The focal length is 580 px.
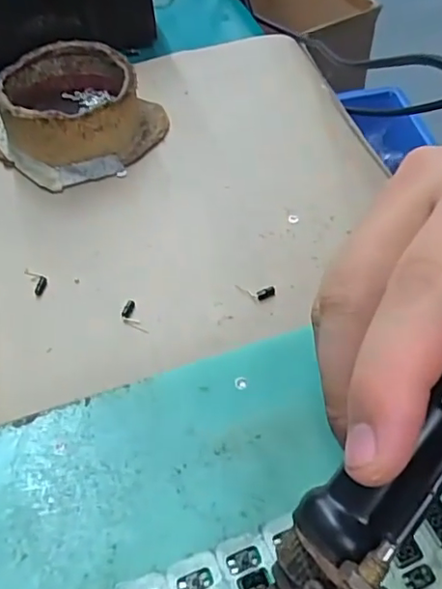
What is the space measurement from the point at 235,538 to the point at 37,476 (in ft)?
0.225

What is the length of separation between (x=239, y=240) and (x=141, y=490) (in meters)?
0.157

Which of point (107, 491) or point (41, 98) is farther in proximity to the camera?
point (41, 98)

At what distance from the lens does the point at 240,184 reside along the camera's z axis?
338 mm

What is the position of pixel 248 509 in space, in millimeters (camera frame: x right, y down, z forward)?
(9, 71, 198)

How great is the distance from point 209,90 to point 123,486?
11.25 inches

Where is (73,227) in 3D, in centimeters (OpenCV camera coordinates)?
(-8.3, -3.8, 32.3)

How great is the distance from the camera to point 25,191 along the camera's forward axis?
0.343 metres

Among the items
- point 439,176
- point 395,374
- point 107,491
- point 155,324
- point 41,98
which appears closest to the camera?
point 395,374

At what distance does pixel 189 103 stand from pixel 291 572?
315mm

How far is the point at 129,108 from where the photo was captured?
338 mm

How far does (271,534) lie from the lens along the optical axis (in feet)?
0.642

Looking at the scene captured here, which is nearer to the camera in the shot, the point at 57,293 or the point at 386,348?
the point at 386,348

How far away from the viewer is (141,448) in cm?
20.7

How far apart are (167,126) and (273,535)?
0.845 feet

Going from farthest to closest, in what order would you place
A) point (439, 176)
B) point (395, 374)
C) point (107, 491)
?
point (107, 491) → point (439, 176) → point (395, 374)

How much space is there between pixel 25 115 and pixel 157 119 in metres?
0.086

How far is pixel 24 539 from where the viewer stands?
18.5 centimetres

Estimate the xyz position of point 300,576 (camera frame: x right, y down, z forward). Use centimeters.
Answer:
(1.9, 6.7, 14.4)

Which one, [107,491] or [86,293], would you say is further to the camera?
[86,293]

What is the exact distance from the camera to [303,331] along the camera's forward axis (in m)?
0.241

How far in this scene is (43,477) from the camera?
0.197 meters

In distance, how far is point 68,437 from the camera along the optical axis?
0.206m
